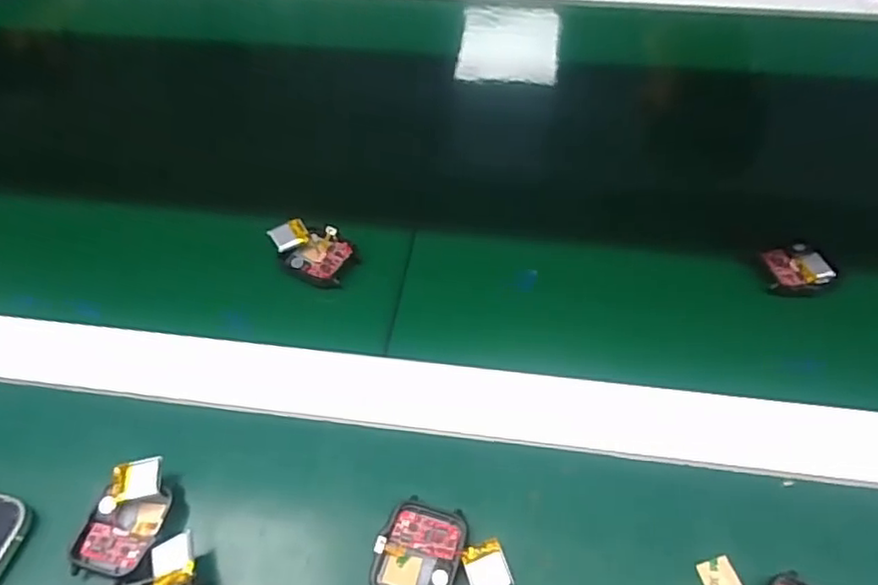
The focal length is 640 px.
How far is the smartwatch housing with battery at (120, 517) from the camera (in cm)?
29.8
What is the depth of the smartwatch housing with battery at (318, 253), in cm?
40.3
